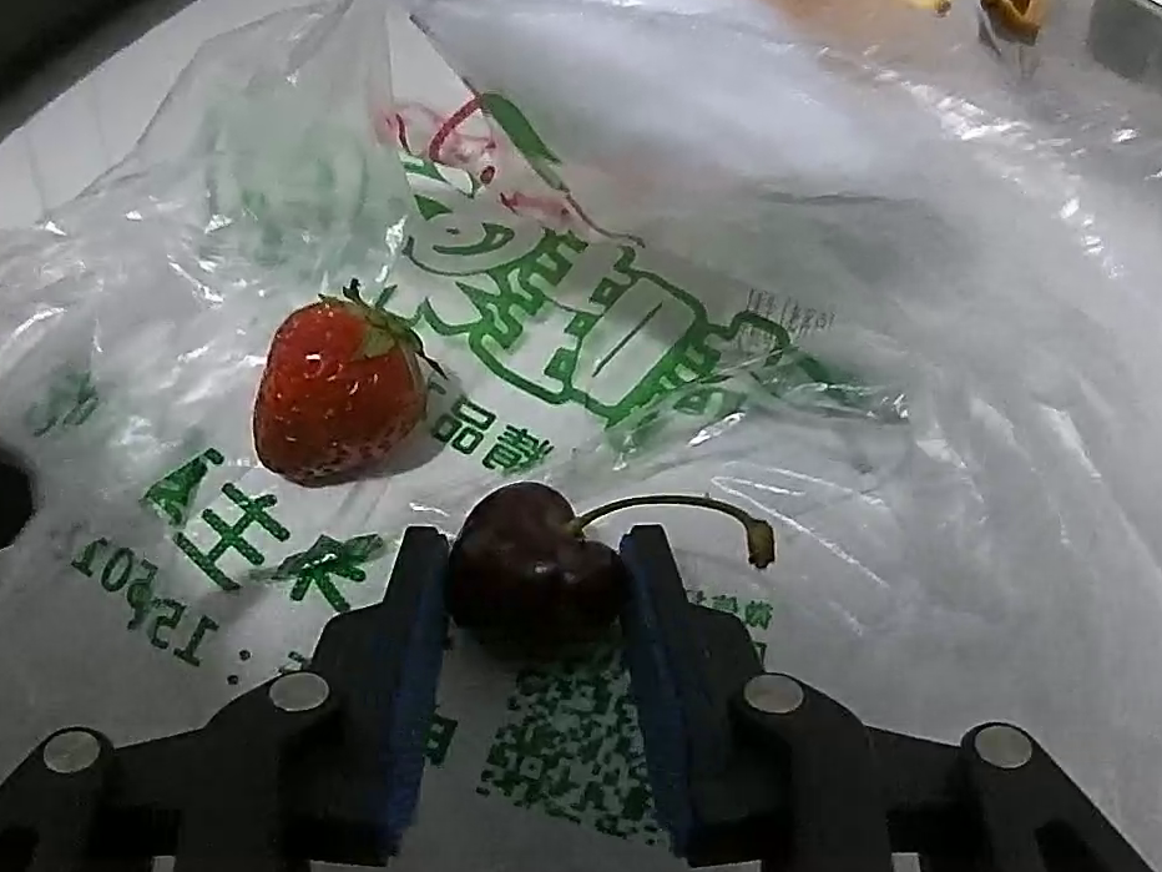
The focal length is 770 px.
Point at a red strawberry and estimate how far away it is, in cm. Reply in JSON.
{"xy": [338, 392], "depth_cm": 13.4}
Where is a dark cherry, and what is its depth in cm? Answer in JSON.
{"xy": [537, 575], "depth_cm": 11.2}
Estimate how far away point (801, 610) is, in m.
0.124
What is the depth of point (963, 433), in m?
0.111
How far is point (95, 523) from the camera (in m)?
0.147
